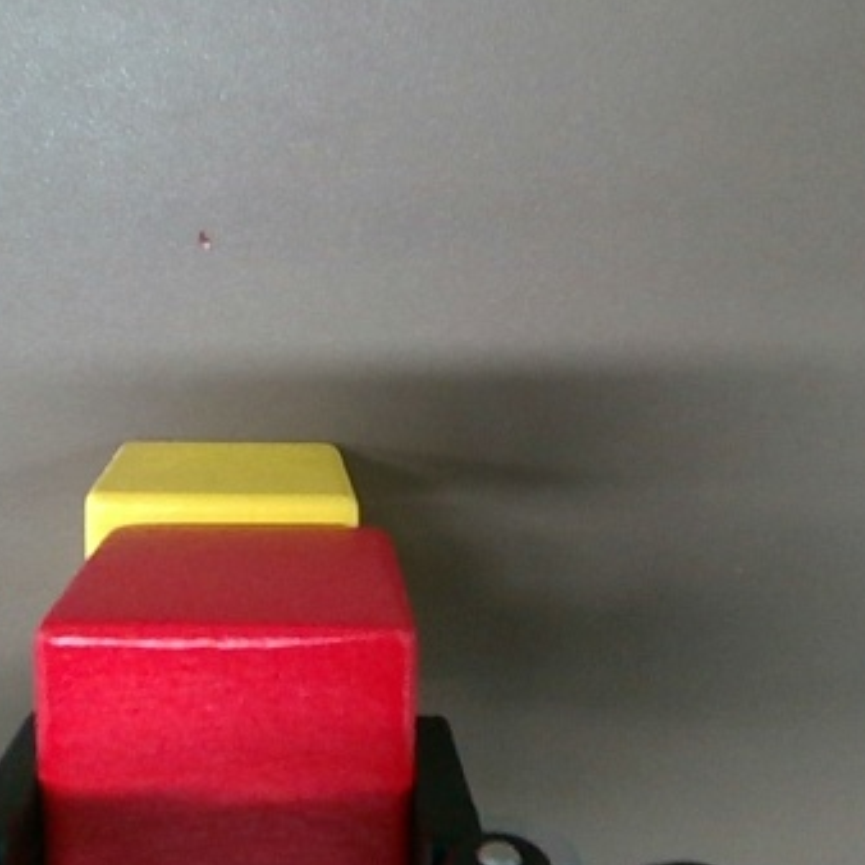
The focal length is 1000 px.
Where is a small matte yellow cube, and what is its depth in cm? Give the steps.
Pixel: (223, 487)
Endpoints: (84, 502), (346, 472)
Apparent size = √((346 − 84)² + (502 − 472)²) = 264 px
Actual size ≈ 5.1 cm
Distance from the camera = focal length × actual size ÷ apparent size = 1000 × 5.1 ÷ 264 = 19.3 cm
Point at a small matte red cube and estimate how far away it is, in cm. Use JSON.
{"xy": [226, 702], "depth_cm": 13.0}
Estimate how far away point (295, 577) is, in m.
0.149
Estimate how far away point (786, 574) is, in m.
0.227
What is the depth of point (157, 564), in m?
0.153
